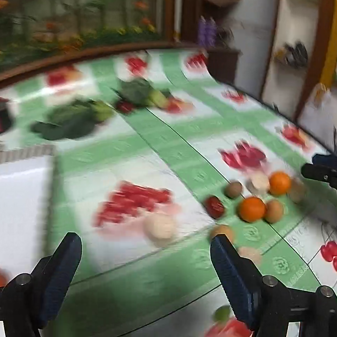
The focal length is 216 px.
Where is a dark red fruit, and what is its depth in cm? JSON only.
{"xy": [215, 205], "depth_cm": 22.3}
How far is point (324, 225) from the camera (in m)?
0.213
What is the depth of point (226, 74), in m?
1.448
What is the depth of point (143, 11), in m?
1.066
